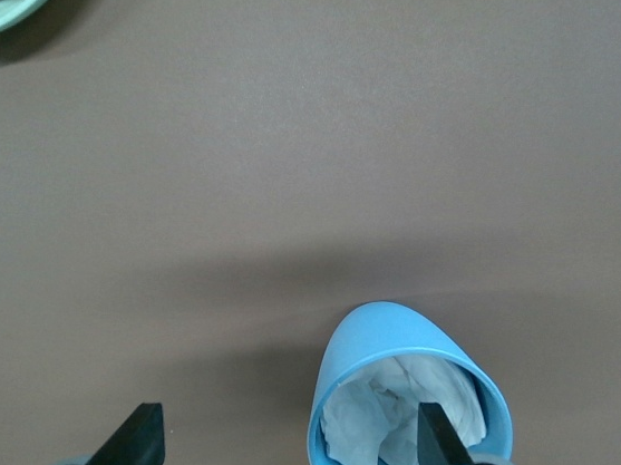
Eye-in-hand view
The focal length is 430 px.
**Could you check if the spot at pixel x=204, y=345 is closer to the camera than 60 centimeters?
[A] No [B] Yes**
B

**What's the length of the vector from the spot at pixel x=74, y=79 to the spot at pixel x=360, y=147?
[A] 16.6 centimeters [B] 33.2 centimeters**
A

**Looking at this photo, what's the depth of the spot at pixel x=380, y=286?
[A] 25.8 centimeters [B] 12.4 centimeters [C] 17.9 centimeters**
A

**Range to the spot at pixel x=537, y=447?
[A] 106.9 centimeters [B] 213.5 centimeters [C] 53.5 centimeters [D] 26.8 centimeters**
D

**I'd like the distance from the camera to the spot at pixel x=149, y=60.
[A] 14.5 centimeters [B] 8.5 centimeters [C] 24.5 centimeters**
C

